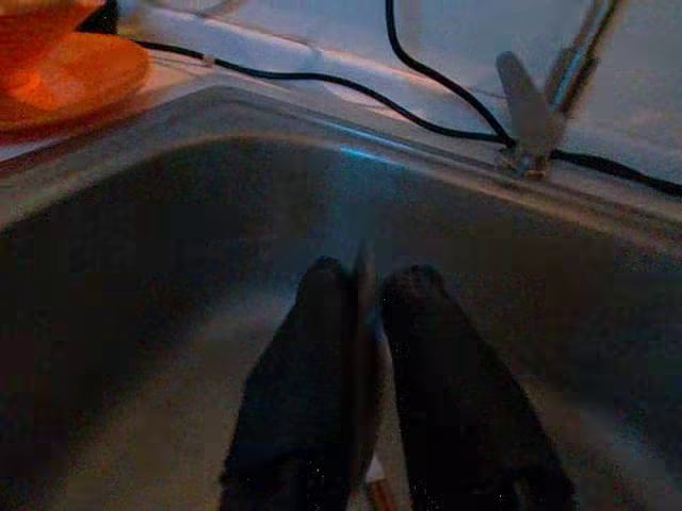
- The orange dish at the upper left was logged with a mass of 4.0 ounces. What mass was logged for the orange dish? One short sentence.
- The orange dish was logged at 4.0 ounces.
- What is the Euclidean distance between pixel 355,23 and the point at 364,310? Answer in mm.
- 336 mm.
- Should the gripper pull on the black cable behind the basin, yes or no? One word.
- No
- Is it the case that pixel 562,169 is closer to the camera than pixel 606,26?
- No.
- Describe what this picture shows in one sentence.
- Two dark gripper fingers reach down into a grey metal sink, with a black cable running along the back edge and an orange dish at the upper left.
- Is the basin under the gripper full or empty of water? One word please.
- Empty
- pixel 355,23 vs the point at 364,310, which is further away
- Pixel 355,23.
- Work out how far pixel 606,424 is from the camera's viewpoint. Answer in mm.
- 318 mm.
